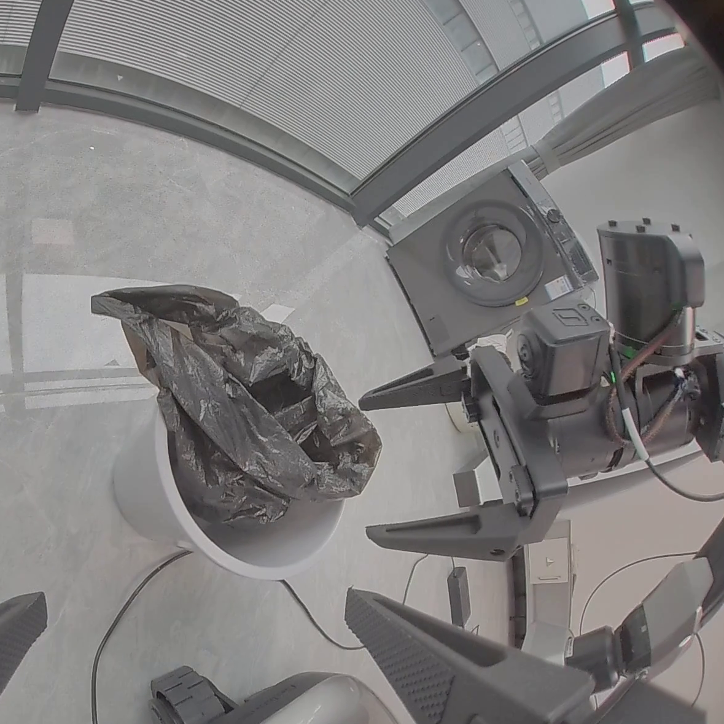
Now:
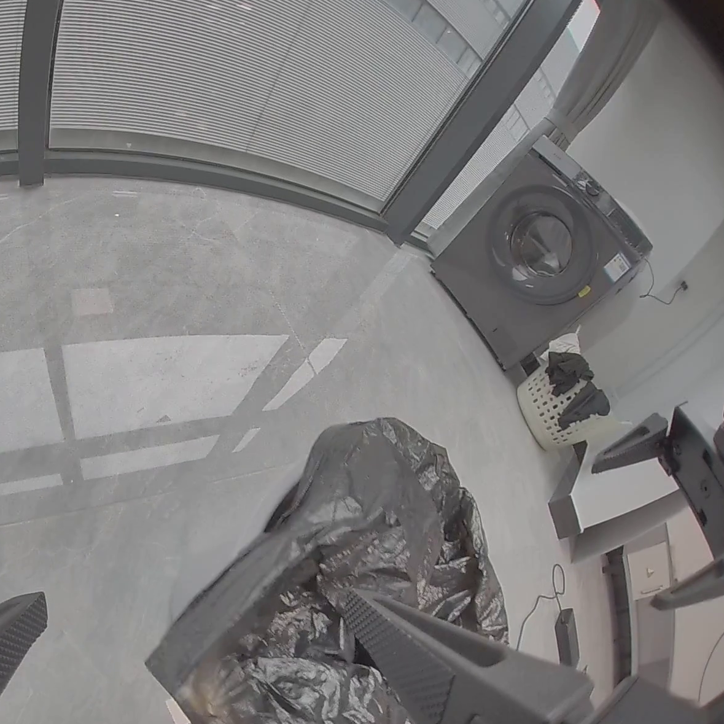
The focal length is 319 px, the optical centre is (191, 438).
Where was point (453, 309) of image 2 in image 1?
[398, 293]
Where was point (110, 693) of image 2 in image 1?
[57, 542]
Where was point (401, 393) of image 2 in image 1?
[328, 349]
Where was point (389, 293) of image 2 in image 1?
[339, 265]
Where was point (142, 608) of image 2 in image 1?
[89, 473]
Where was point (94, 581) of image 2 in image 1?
[52, 447]
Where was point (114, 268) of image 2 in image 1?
[95, 199]
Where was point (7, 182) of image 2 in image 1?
[4, 104]
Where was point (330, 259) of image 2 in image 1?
[290, 225]
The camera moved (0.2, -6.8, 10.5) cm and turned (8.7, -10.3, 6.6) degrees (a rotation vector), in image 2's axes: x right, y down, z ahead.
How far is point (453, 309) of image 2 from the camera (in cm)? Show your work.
Match in image 1: (398, 293)
Lens distortion: too large to triangulate
Estimated depth ≈ 105.6 cm
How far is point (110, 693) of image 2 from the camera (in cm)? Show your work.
Match in image 1: (57, 542)
Lens distortion: too large to triangulate
Estimated depth ≈ 28.9 cm
